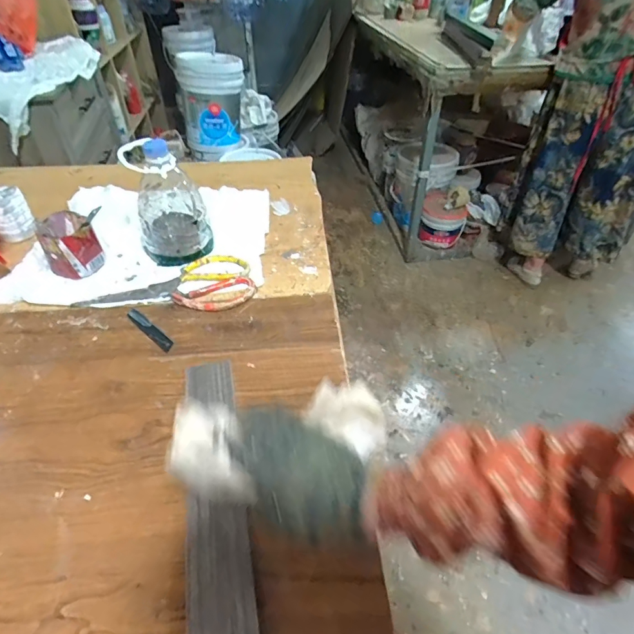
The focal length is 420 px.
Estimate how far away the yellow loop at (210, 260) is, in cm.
62.5
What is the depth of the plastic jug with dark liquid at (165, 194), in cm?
60.4
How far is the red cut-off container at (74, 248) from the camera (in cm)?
61.3
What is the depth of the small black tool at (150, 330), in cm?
54.0
